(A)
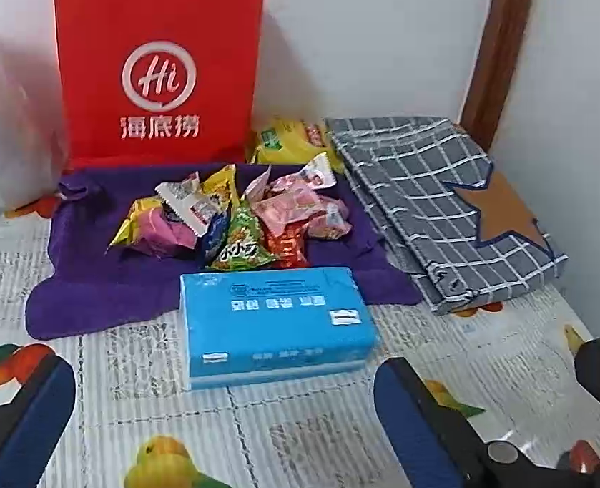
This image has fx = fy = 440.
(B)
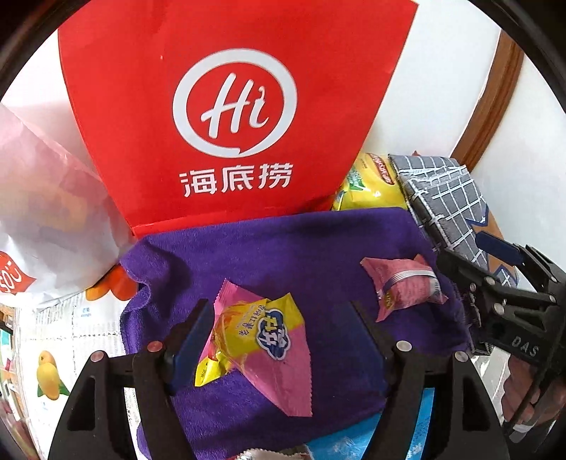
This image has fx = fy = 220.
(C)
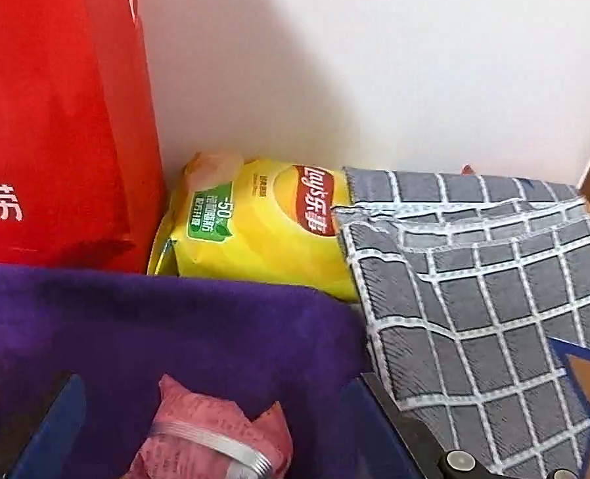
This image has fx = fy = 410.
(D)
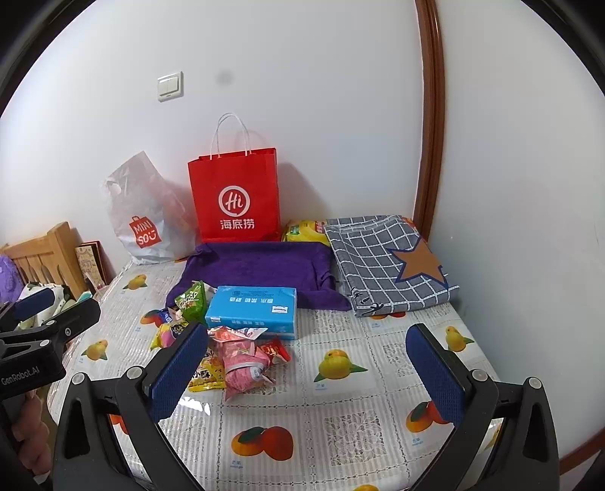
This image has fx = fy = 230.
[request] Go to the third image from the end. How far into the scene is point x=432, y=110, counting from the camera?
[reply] About 283 millimetres.
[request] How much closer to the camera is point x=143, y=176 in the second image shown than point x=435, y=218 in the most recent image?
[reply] 539 millimetres.
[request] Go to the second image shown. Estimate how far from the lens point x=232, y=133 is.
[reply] About 137 millimetres.
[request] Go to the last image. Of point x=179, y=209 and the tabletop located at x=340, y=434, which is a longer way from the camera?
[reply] Point x=179, y=209.
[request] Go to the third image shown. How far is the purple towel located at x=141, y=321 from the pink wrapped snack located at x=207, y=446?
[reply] About 107 millimetres.
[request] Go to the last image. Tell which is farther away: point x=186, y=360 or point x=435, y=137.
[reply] Point x=435, y=137.
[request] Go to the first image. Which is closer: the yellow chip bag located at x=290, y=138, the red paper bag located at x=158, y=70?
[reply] The red paper bag.
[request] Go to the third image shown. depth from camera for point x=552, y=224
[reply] About 273 millimetres.
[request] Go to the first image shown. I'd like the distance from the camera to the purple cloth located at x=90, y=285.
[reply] About 357 millimetres.
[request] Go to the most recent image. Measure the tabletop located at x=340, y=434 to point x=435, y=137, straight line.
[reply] About 775 millimetres.
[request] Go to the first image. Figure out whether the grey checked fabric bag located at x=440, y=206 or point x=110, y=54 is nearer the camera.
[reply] Point x=110, y=54.
